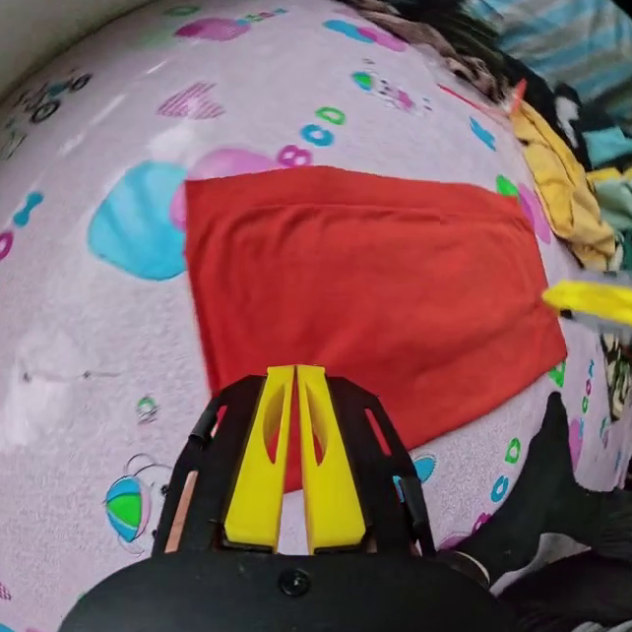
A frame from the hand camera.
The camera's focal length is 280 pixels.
Question: Compute the depth of the glossy printed mat @ (55,366) in camera coordinates. Give it in cm.
Answer: 17.3

Question: what is distance of the spot at (287,348) to the camera
Give it in cm.
Answer: 23.0

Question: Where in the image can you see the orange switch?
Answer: Not in frame.

Question: What's farther from the viewpoint: the spot at (403,542) or the spot at (138,209)?
Answer: spot at (138,209)

